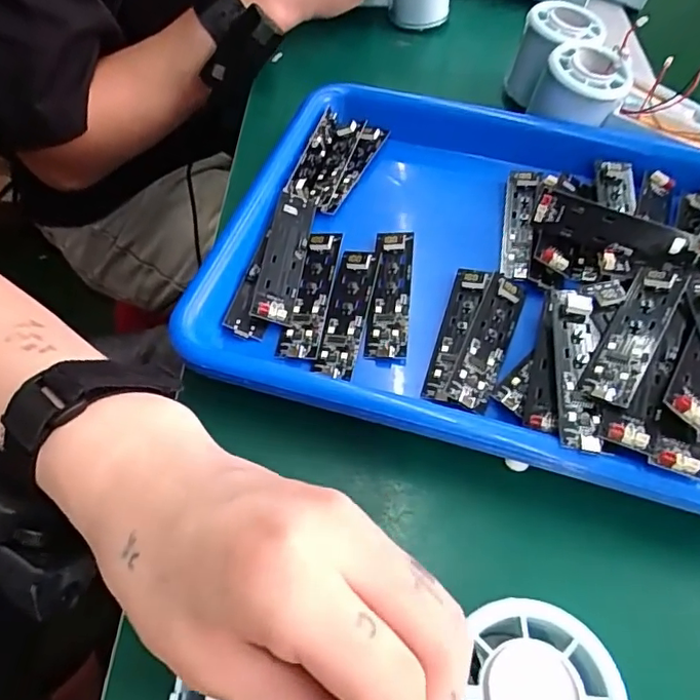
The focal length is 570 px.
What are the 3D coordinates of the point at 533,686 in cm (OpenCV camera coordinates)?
(5.8, 10.7, 18.3)

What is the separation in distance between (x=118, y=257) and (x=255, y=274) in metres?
0.376

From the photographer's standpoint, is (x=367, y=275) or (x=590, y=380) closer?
(x=590, y=380)

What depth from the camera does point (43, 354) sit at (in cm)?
22.9

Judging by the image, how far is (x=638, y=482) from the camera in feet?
0.813

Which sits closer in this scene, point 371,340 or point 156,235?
point 371,340

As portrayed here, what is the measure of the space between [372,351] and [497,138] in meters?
0.196

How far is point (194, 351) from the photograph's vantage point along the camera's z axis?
282 mm

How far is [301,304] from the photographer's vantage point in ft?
1.067

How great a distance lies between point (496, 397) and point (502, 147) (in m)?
0.205

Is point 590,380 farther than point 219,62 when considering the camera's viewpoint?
No

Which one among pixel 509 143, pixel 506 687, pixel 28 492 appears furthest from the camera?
pixel 509 143

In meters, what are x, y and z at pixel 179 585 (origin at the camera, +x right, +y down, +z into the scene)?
(-0.047, 0.065, 0.158)

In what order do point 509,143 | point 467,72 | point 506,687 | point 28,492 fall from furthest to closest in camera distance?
point 467,72
point 509,143
point 28,492
point 506,687

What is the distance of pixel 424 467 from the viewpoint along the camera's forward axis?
29.4 centimetres

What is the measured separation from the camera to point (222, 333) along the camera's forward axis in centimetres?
31.2

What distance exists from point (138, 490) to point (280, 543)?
61 mm

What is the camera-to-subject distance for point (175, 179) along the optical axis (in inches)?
23.72

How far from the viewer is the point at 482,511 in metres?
0.292

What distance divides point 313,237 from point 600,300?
167 mm

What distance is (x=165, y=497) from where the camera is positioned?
0.176 meters

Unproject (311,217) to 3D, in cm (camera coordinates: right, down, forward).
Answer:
(-2.4, -8.3, 35.8)

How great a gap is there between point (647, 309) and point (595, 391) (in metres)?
0.059
